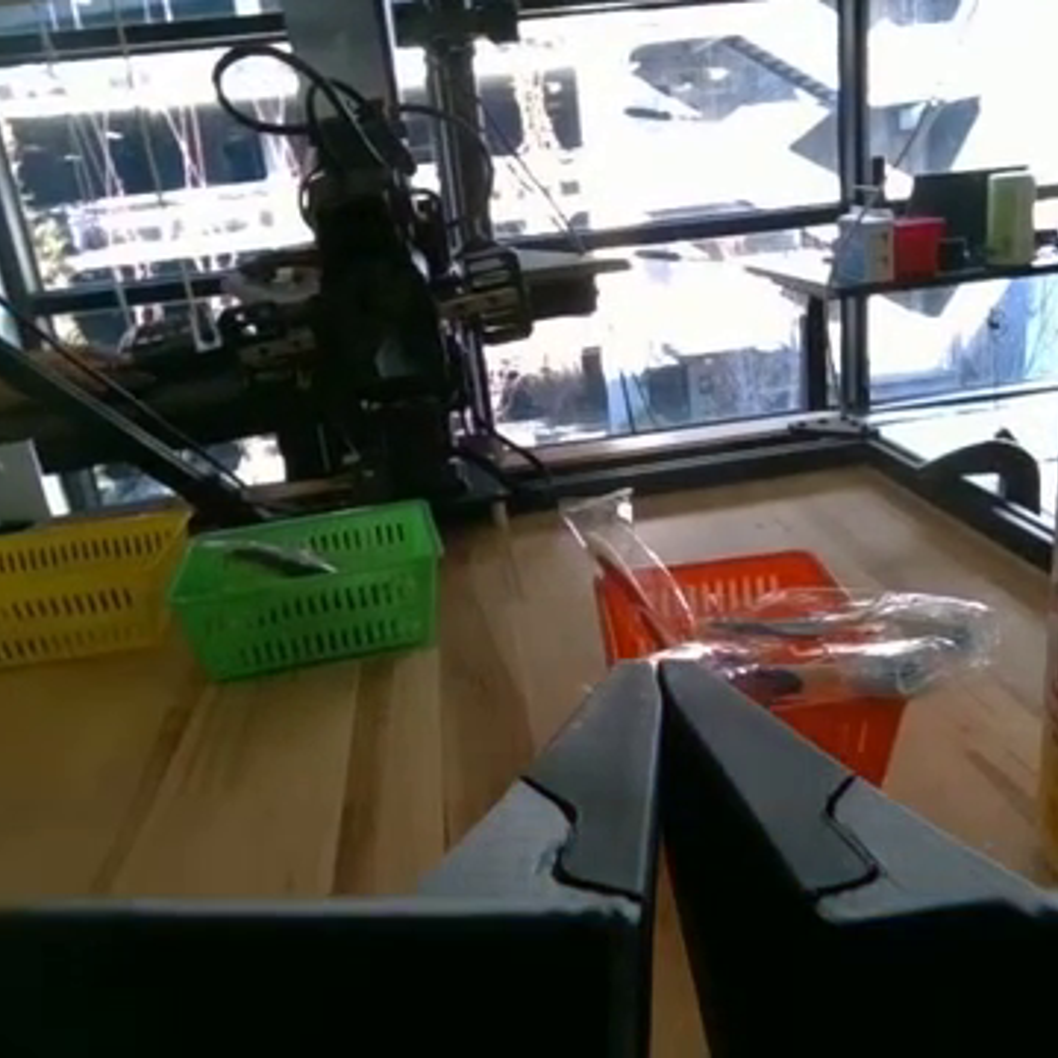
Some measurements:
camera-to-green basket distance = 533 millimeters
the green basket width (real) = 144 millimeters
